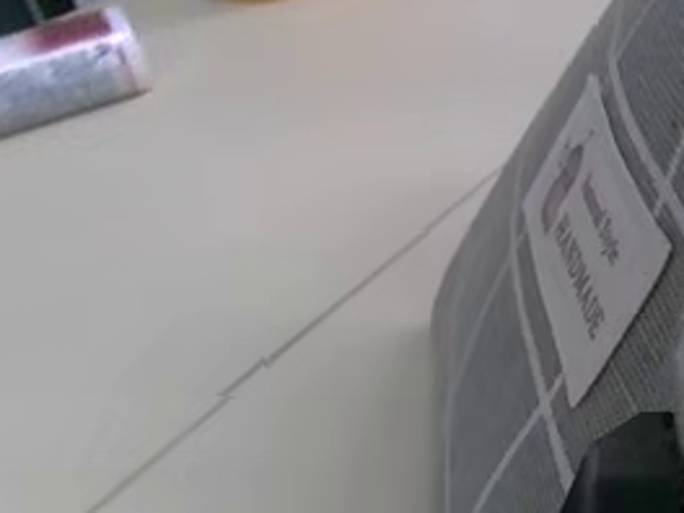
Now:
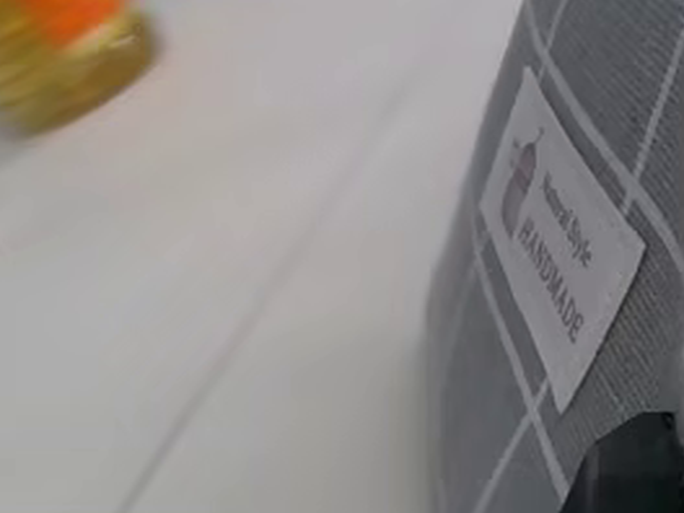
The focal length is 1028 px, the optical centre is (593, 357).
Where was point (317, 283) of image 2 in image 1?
hidden
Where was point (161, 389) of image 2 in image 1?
[294, 289]
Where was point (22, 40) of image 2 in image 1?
out of view
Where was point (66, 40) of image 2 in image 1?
out of view
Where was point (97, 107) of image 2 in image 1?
out of view
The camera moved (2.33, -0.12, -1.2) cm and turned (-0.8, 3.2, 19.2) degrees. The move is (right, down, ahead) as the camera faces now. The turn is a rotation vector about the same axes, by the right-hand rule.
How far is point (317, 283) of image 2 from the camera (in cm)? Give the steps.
Same point in image 1: hidden, so can't triangulate
Estimated depth ≈ 31.5 cm
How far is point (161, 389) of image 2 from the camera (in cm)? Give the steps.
Same point in image 1: (294, 289)
Lens distortion: small
Corrected for the turn = (294, 289) rotated by (0.8, -3.2, -19.2) degrees = (223, 387)
Parallax in x = 223 - 161 = 62 px
Pixels from centre = 223 - 593 = -370 px
Depth = (focal length × move right - pixels from centre × move ahead) / parallax = (1028 × 2.33 - (-370) × (-1.2)) / 62 = (2395.24 - 444) / 62 = 1951.24 / 62 = 31.5 cm
